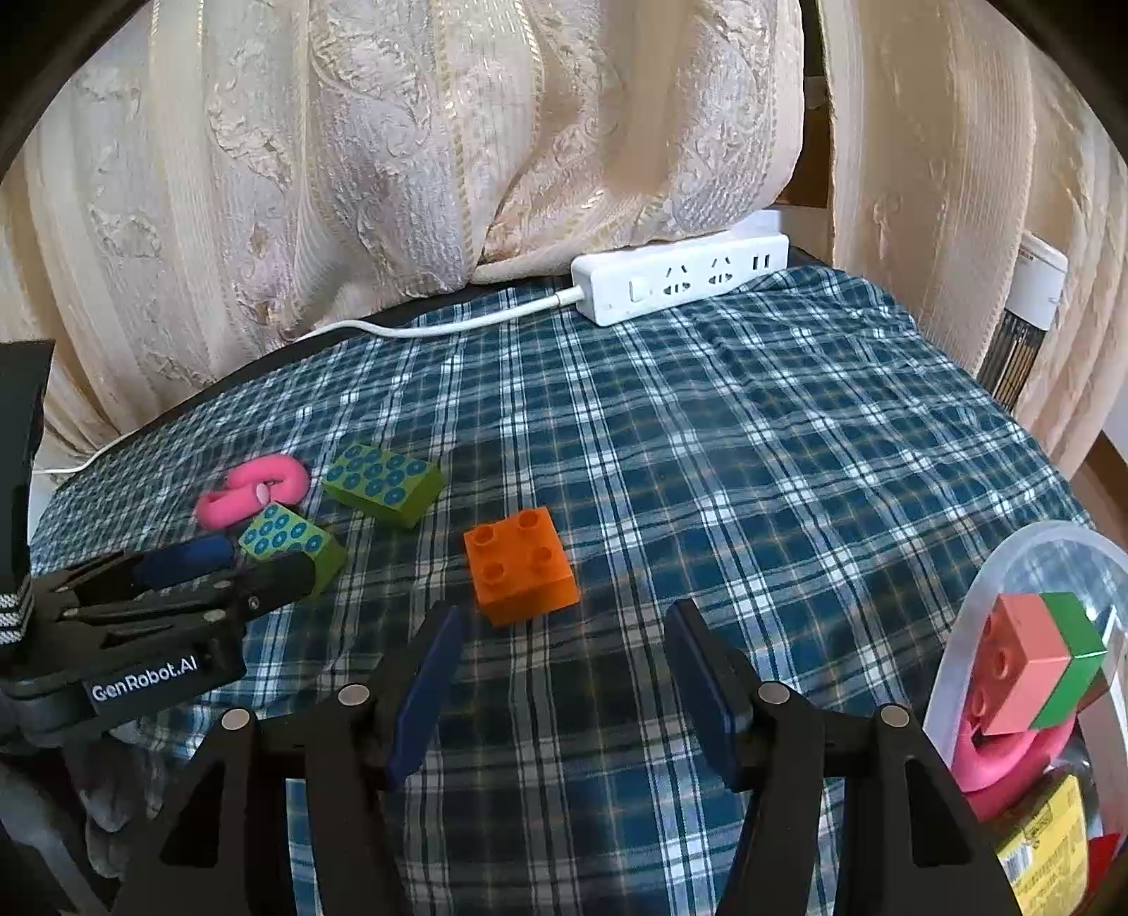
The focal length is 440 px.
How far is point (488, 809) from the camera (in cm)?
10.3
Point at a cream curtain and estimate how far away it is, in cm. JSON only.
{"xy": [424, 141], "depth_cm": 19.7}
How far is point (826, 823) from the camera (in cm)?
8.2
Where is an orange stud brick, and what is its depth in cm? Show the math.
Location: (522, 564)
Edges: (501, 520), (535, 617)
Size in pixels = sqrt((535 - 501)**2 + (617 - 520)**2) = 103 px
True size ~ 3.5 cm
Distance = focal length * true size / size in pixels = 440 * 3.5 / 103 = 15.0 cm
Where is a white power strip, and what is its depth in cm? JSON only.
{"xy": [681, 286], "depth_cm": 27.5}
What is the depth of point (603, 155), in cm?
26.8
